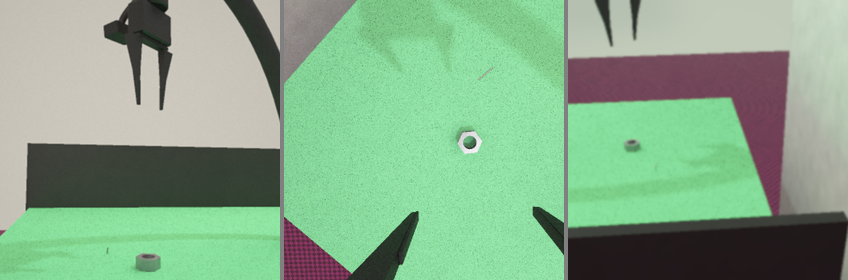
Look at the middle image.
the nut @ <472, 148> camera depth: 15.3 in
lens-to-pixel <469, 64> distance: 15.3 in
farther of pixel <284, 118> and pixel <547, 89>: pixel <284, 118>
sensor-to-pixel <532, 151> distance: 15.3 in
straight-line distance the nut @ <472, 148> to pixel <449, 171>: 2.6 in
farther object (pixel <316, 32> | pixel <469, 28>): pixel <316, 32>
